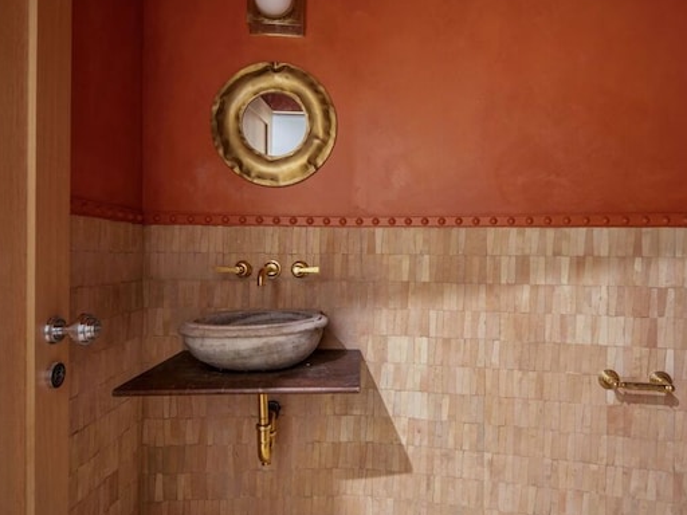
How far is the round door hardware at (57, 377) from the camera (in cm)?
78.6
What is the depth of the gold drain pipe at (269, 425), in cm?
143.3
